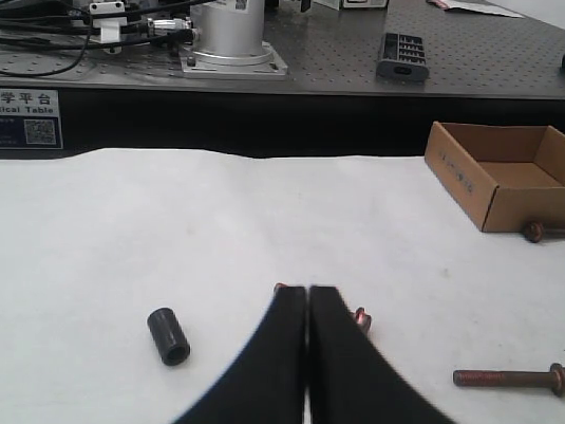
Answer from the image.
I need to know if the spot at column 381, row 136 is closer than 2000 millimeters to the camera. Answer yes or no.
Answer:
yes
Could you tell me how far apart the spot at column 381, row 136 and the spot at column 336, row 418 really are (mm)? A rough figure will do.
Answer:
621
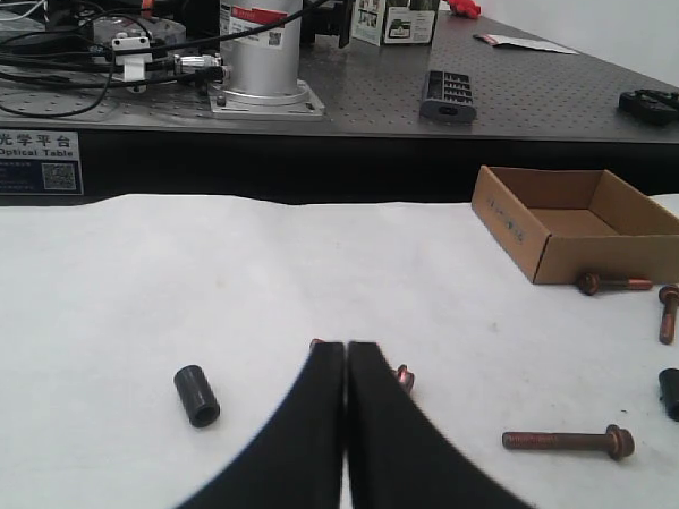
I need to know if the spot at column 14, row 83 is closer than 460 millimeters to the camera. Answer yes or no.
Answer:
no
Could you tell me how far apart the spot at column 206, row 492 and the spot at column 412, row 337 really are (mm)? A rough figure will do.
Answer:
350
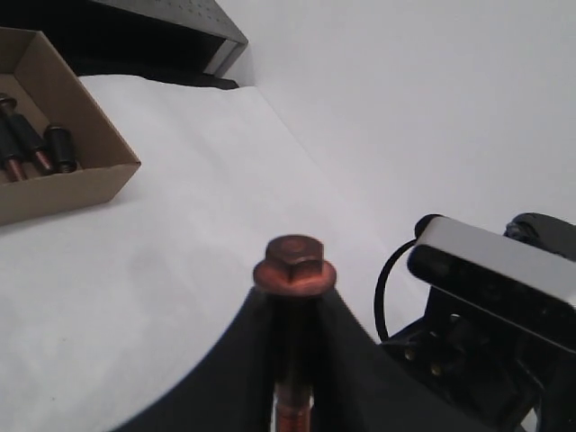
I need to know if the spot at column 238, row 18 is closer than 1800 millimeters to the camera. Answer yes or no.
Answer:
yes
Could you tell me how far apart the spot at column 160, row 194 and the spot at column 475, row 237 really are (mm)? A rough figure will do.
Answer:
320
